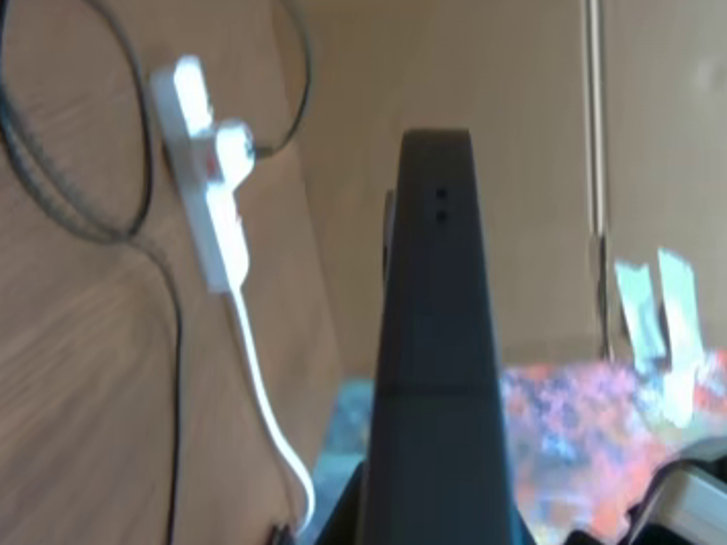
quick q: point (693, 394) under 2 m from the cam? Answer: yes
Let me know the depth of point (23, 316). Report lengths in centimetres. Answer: 40.4 cm from the camera.
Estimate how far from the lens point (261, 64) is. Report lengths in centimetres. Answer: Depth: 87.1 cm.
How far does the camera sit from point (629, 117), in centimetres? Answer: About 91.3 cm.
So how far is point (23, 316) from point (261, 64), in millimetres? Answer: Just about 555 mm.
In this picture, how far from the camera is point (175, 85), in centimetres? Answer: Looks like 56.6 cm.
